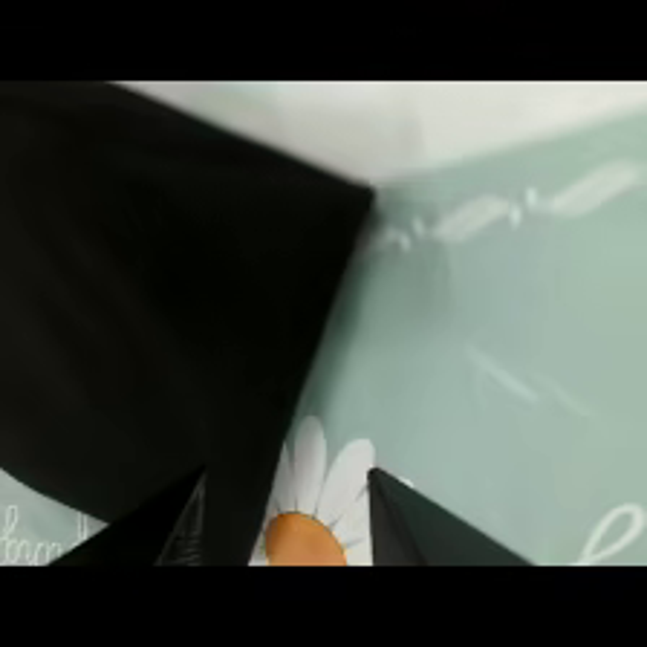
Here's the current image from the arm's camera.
From where the picture was taken, the spot at (x=21, y=111) is about 27.7 centimeters away.
From where the picture was taken, the spot at (x=356, y=469) is about 24.2 centimeters away.
From where the picture was taken, the spot at (x=434, y=475) is about 22.4 centimeters away.
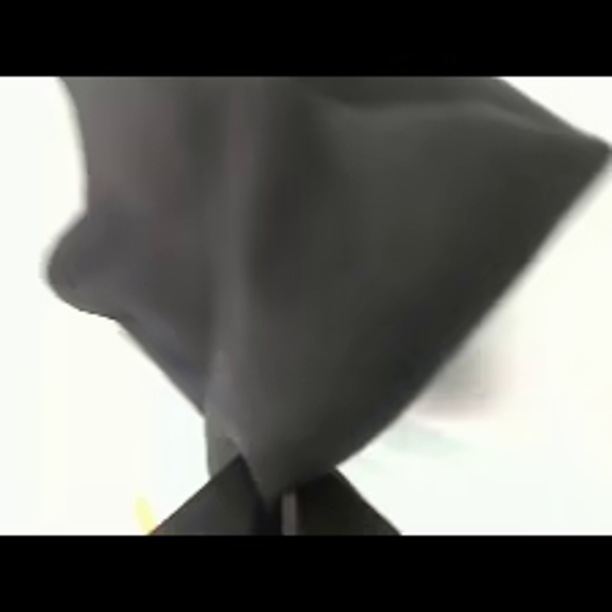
From where the picture was taken, the spot at (x=528, y=386) is about 21.1 centimeters away.
From where the picture was taken, the spot at (x=479, y=501) is about 23.3 centimeters away.
From where the picture was taken, the spot at (x=512, y=340) is about 21.2 centimeters away.
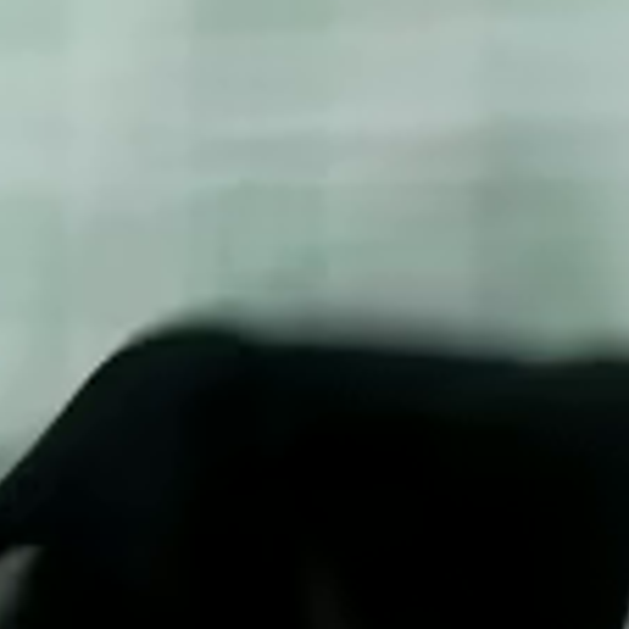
From where the picture was taken, the spot at (x=431, y=347) is about 32.0 centimeters away.
From where the picture was taken, the spot at (x=192, y=303) is about 34.6 centimeters away.
From where the picture was taken, the spot at (x=164, y=136) is about 34.4 centimeters away.
